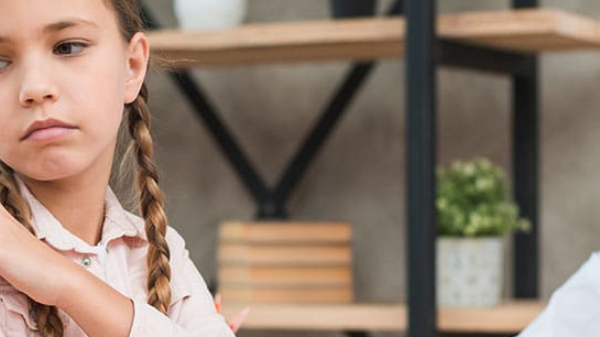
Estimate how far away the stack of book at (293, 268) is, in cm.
259.6
